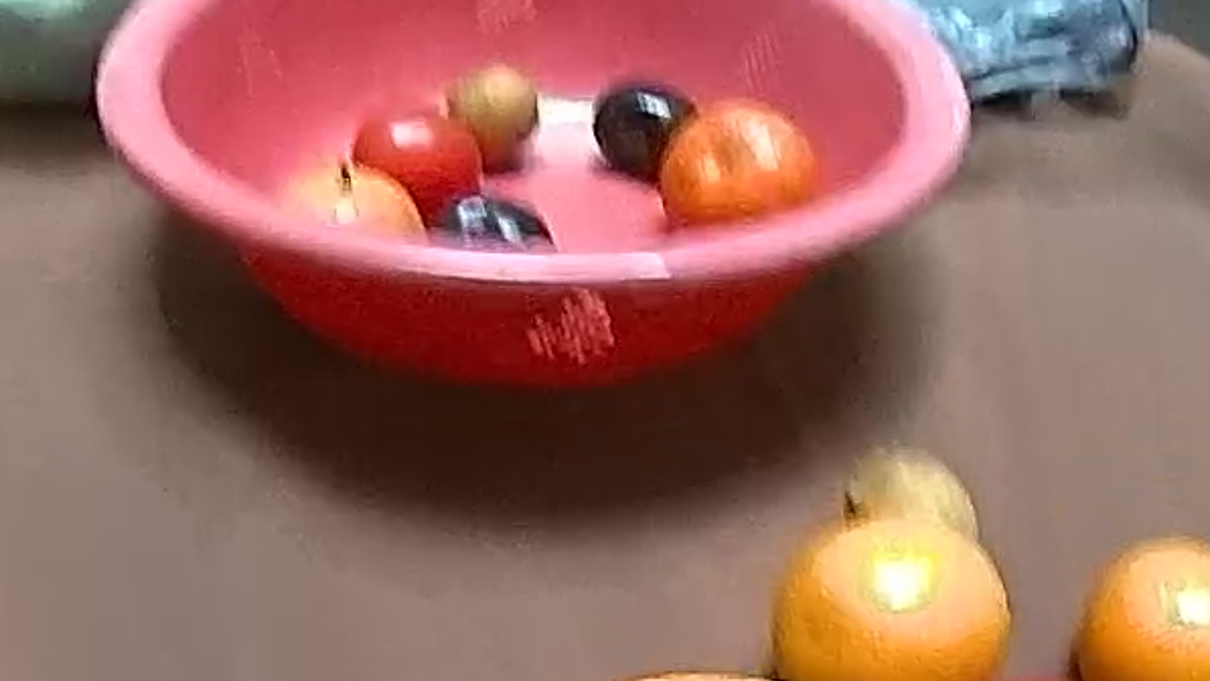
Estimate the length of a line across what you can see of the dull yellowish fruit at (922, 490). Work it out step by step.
Real size ≈ 2.4 cm
Edge pixels: (848, 478), (972, 498)
Size in pixels = √((972 − 848)² + (498 − 478)²) = 126 px
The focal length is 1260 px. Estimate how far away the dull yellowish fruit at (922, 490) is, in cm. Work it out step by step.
Distance = focal length × real size ÷ size in pixels = 1260 × 2.4 ÷ 126 = 24.0 cm
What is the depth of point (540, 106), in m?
0.34
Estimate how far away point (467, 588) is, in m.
0.23
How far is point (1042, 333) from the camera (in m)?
0.31
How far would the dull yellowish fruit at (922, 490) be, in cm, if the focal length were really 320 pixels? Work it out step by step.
Distance = focal length × real size ÷ size in pixels = 320 × 2.4 ÷ 126 = 6.1 cm
